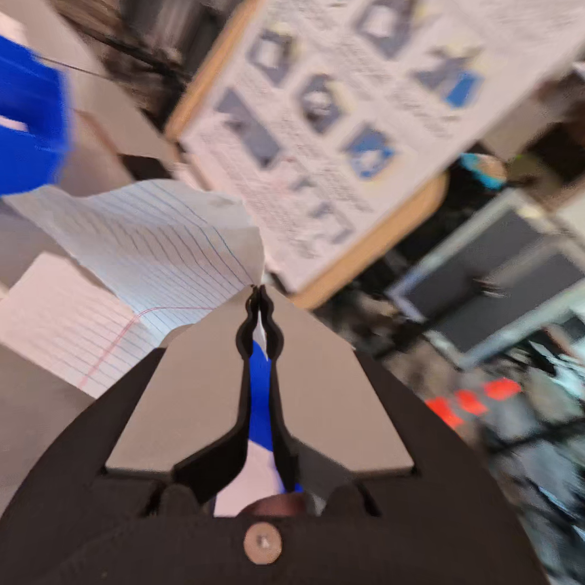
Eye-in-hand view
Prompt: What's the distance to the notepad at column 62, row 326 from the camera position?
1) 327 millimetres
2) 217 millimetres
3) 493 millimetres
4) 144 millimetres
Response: 1)

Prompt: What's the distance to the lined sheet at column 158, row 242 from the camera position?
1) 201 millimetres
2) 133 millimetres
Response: 2)

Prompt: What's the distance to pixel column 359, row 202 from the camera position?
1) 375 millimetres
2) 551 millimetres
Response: 1)

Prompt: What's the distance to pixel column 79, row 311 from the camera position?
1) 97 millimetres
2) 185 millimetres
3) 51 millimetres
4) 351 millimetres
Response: 4)

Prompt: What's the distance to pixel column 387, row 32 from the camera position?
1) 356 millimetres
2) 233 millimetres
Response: 1)

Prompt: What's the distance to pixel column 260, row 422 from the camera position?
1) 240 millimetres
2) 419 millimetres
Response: 2)

